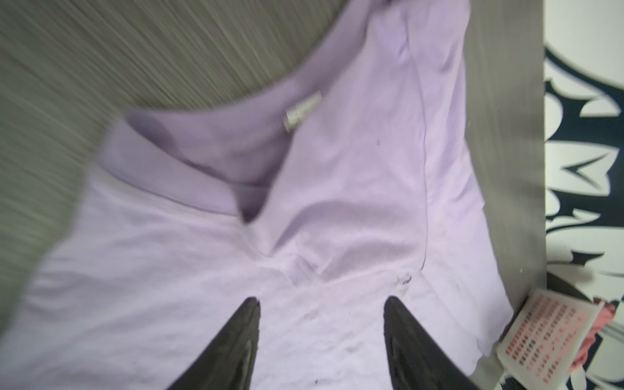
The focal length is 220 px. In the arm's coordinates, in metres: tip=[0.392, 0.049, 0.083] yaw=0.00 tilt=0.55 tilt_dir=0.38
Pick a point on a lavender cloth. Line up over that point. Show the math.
Lavender cloth: pixel (323, 220)
Where the gripper would land: (267, 240)
Error right in the picture ≈ 0.046 m
Error up in the picture ≈ 0.005 m
Picture right, in the arm's axes = (cos(yaw), sin(yaw)) = (cos(0.00), sin(0.00)) = (1.000, 0.000)
Picture up, in the arm's axes = (-sin(yaw), cos(yaw)) = (0.000, 1.000)
Move = error right * picture right + error up * picture up = 0.046 * (1.000, 0.000) + 0.005 * (0.000, 1.000) = (0.046, 0.005) m
New position = tip + move = (0.392, 0.049) + (0.046, 0.005) = (0.438, 0.054) m
Distance to move = sqrt(0.046^2 + 0.005^2) = 0.046 m
Lined up before the move (within 0.02 m)? 0.046 >= 0.02, so no
